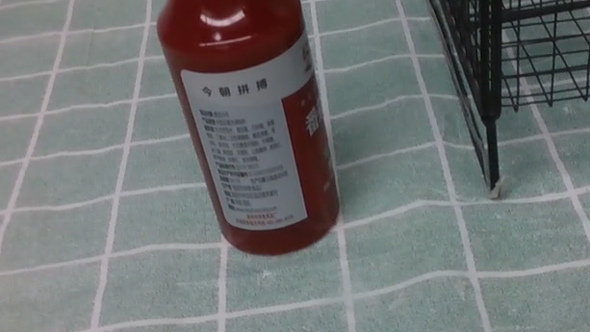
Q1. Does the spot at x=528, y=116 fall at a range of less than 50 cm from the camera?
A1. Yes.

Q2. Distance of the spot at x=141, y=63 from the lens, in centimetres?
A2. 47.9 cm.

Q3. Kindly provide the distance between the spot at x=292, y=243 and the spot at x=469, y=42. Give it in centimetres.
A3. 10.6 cm.

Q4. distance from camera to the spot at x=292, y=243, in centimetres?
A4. 33.7 cm.

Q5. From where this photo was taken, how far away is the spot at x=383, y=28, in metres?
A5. 0.469 m.

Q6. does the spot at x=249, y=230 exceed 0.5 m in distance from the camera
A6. No.

